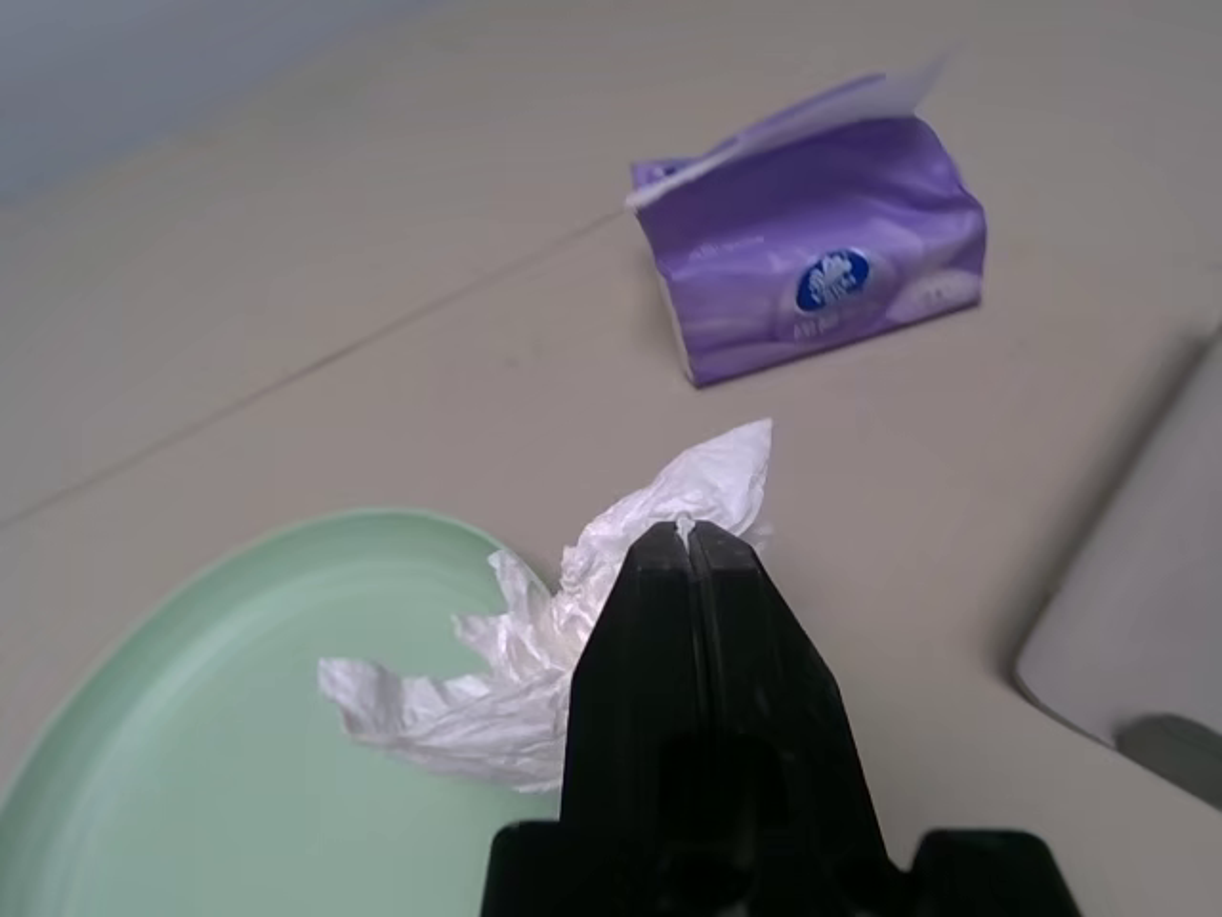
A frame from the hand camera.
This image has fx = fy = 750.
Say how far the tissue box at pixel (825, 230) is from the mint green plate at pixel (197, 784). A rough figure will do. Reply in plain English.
The distance from the tissue box at pixel (825, 230) to the mint green plate at pixel (197, 784) is 0.28 meters.
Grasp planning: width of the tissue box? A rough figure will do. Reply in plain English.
The estimated width of the tissue box is 0.11 meters.
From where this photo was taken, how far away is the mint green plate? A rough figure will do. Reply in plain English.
The image puts the mint green plate at a depth of 0.24 meters.
